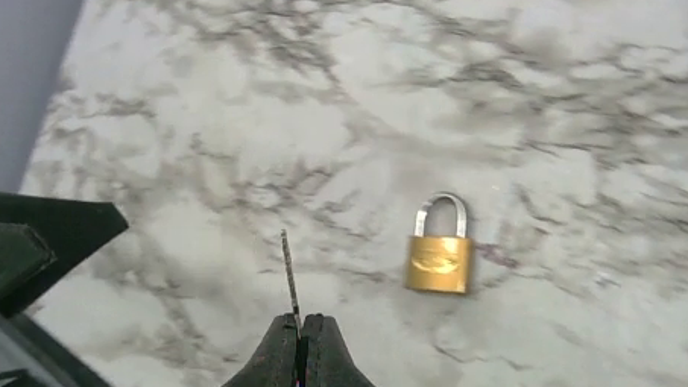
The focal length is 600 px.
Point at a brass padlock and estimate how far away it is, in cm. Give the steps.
Location: (439, 264)
Opposite edges: (410, 239), (470, 246)
Span in the image = √((470 − 410)² + (246 − 239)²) = 60 px
True span ≈ 3.6 cm
Distance from the camera = focal length × true span / span in the image = 600 × 3.6 / 60 = 36.0 cm
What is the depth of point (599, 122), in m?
0.307
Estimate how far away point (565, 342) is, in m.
0.300
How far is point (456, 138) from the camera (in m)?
0.353
